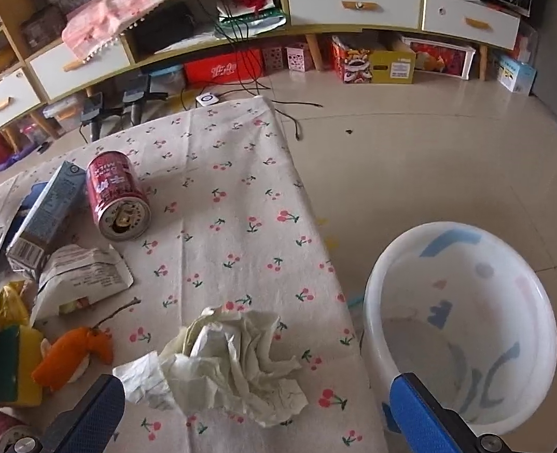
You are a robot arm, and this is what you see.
the crumpled paper at pixel (x=235, y=367) further from lens than the surface at (x=517, y=219) No
the surface at (x=343, y=142) further from lens than the surface at (x=447, y=366) Yes
the surface at (x=335, y=339) further from lens than the white bin at pixel (x=464, y=315) No
the surface at (x=211, y=137) further from lens than the surface at (x=113, y=401) Yes
